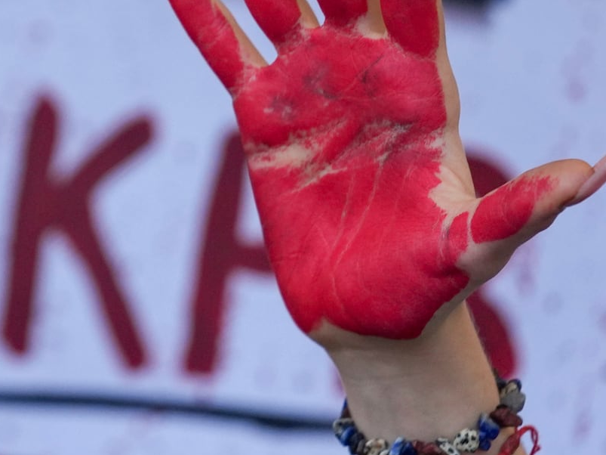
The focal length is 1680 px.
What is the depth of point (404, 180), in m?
0.547
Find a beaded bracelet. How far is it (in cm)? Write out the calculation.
Pixel: (438, 446)
Endpoints: (349, 450), (518, 416)
Size in the image = √((518 - 349)² + (450 - 416)²) = 172 px
True size ≈ 5.8 cm
Depth = focal length × true size / size in the image = 1680 × 5.8 / 172 = 56.7 cm
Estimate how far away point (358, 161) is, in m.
0.560
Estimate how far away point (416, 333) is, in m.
0.542
